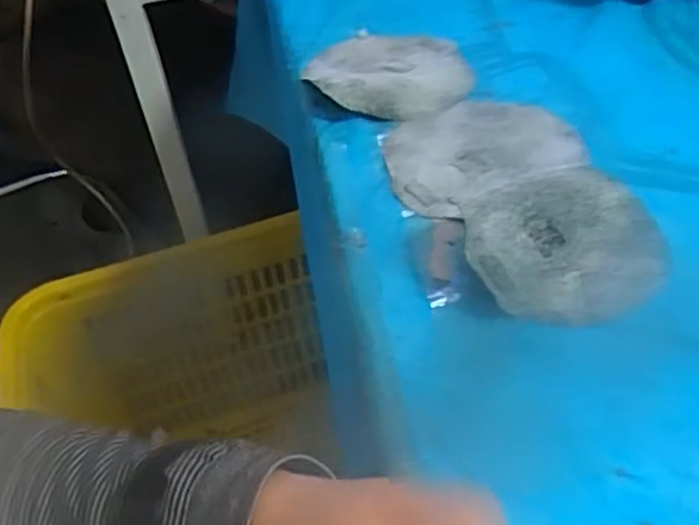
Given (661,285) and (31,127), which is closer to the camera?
(661,285)

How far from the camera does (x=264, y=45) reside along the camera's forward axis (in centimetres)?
94.4

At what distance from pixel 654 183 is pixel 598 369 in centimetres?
17.5

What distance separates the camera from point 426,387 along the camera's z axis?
16.28 inches

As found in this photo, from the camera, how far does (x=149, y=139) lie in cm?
106.2

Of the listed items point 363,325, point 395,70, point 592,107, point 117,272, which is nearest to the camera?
point 363,325

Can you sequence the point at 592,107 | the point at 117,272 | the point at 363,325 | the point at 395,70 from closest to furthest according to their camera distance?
the point at 363,325, the point at 592,107, the point at 395,70, the point at 117,272

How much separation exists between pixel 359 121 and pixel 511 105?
12.5 centimetres

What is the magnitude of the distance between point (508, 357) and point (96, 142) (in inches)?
33.11

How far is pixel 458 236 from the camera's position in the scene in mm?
506

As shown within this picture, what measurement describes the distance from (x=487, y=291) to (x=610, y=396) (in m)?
0.095

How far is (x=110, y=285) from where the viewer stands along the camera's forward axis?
3.549ft

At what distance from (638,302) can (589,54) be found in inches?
11.29

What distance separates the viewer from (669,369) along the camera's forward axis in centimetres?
41.6

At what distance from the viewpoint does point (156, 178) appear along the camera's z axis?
1127mm

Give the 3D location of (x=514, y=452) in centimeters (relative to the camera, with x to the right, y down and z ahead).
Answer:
(8.5, 9.8, 38.0)

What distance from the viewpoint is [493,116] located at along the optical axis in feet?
1.952

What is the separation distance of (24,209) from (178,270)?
459 millimetres

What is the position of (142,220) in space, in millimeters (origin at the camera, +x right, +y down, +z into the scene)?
(-337, -69, 1203)

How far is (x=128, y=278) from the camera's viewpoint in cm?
109.8

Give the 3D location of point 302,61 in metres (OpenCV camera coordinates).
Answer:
(-0.044, -0.187, 0.688)

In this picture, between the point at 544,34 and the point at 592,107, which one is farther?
the point at 544,34

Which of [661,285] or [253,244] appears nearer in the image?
[661,285]
